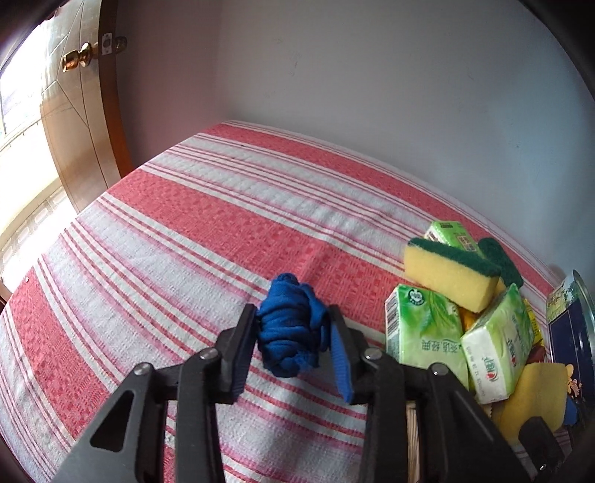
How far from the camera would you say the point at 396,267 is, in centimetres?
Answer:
17.0
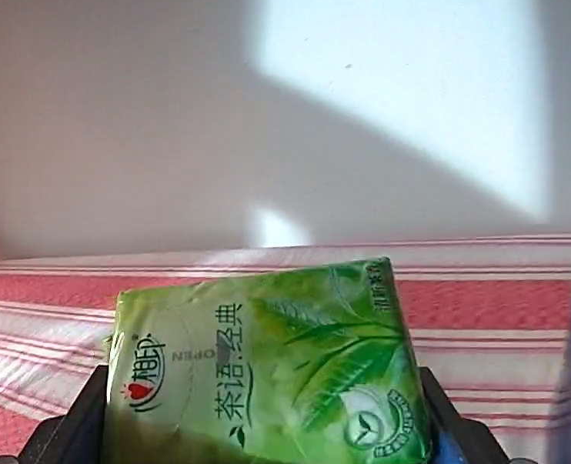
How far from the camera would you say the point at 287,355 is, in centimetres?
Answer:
9.9
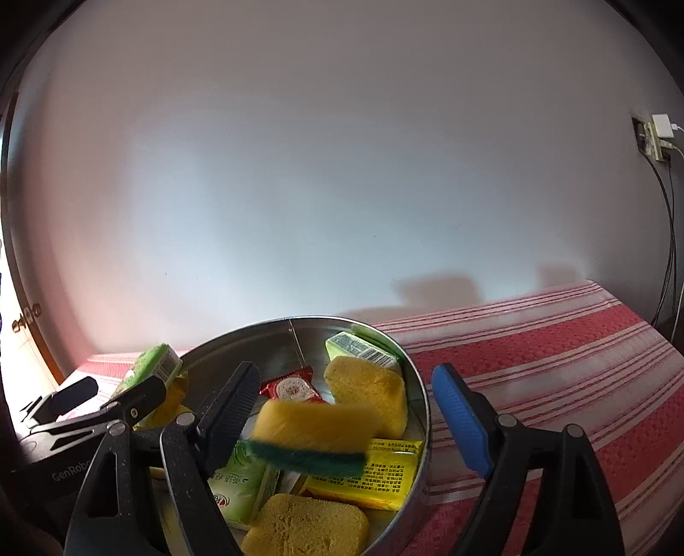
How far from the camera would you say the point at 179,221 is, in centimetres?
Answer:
33.9
